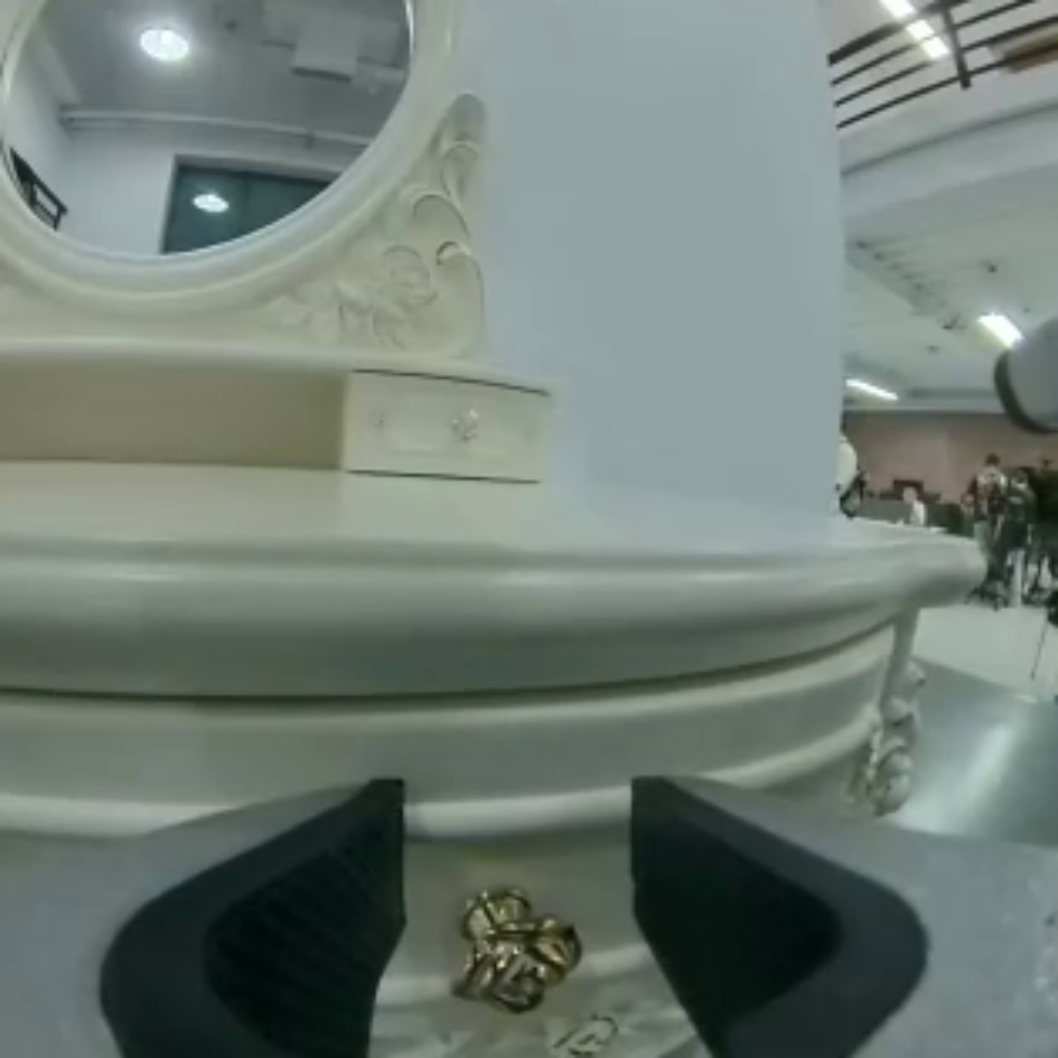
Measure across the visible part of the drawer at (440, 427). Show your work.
Physical size ≈ 16.3 cm
Endpoints: (349, 421), (546, 434)
Apparent size = √((546 − 349)² + (434 − 421)²) = 197 px
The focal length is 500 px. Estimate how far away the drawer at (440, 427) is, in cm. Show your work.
Distance from the camera = focal length × physical size / apparent size = 500 × 16.3 / 197 = 41.4 cm
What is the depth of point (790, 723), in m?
0.12
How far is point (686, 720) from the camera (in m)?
0.11
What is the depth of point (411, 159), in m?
0.43
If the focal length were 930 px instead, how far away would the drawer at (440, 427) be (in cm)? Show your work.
Distance from the camera = focal length × physical size / apparent size = 930 × 16.3 / 197 = 76.9 cm
